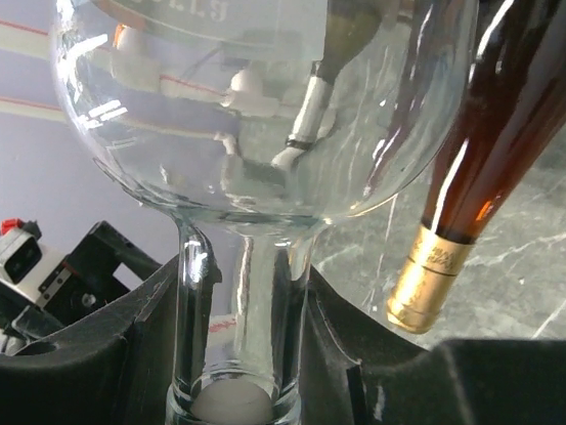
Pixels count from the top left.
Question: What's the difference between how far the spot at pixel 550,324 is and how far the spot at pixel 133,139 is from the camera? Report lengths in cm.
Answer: 24.4

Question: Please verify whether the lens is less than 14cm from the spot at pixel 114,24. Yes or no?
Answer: yes

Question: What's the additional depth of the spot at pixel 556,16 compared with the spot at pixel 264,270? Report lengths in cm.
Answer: 7.3

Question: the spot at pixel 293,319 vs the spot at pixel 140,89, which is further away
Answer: spot at pixel 293,319

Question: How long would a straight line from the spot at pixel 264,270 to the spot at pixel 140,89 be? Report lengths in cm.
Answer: 4.9

